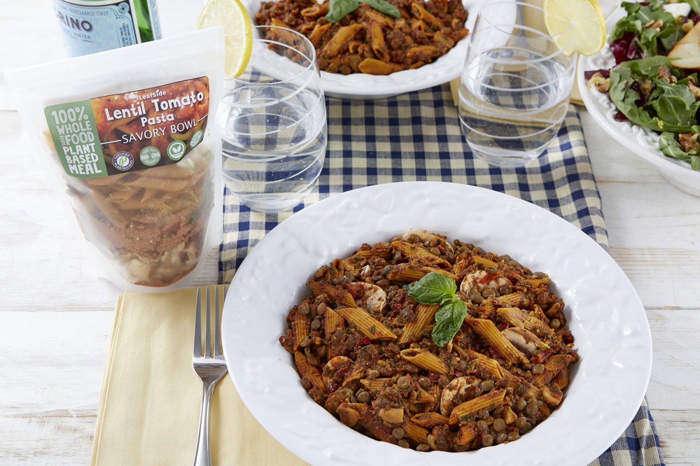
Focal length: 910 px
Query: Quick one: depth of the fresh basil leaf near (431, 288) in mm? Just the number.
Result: 625
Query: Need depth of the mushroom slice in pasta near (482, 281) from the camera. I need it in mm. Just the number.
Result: 657
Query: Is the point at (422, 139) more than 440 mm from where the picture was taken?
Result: Yes
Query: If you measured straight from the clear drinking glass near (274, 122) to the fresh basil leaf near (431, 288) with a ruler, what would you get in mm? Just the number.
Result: 213
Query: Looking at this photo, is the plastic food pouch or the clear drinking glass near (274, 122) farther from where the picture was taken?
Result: clear drinking glass
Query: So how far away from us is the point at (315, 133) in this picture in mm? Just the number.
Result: 757
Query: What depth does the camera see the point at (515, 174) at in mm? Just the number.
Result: 841
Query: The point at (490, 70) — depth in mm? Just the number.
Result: 824
